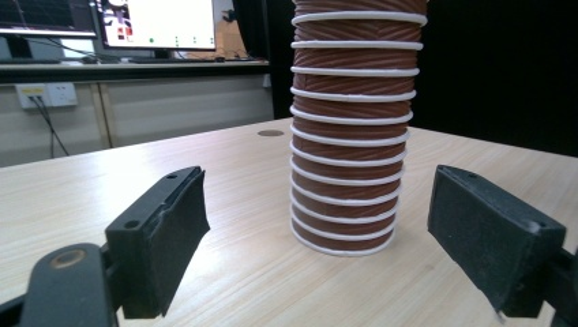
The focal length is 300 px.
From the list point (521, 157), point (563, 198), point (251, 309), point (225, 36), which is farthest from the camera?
point (225, 36)

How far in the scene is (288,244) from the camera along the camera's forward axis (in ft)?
0.754

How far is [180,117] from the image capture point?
1.495m

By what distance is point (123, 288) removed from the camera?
67mm

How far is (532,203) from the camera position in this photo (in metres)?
0.293

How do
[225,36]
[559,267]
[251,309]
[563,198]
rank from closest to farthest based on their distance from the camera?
[559,267] → [251,309] → [563,198] → [225,36]

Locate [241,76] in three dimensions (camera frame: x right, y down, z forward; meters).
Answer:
(-0.263, -0.484, 1.647)

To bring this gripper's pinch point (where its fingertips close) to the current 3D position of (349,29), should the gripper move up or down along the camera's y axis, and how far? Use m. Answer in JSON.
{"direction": "up", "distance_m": 0.084}

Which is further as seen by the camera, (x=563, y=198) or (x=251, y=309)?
(x=563, y=198)

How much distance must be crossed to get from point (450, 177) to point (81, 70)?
1383mm

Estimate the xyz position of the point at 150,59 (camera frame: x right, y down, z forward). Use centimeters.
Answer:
(-67.6, -51.1, 143.5)

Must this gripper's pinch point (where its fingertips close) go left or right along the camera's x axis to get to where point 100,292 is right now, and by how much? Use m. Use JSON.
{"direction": "left", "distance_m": 0.043}

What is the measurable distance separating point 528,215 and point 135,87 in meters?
1.507

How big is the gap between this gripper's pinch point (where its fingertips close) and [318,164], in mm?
89

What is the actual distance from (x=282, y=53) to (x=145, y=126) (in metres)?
0.745

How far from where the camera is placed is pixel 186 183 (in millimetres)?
89

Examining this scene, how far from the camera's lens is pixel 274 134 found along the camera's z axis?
0.547 m

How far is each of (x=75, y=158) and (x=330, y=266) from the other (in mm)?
391

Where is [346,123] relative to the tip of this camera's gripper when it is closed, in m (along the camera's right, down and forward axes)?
(0.026, -0.032, 0.069)

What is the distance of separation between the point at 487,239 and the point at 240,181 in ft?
0.946

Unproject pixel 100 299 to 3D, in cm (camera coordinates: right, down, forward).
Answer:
(-3.2, 2.3, 5.0)

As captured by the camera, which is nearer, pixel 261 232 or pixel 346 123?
pixel 346 123

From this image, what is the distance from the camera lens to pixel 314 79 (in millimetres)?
187

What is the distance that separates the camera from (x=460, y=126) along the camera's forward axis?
31.46 inches

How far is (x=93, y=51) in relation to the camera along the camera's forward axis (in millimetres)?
1533

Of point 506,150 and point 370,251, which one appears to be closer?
point 370,251

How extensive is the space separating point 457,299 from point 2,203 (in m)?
0.398
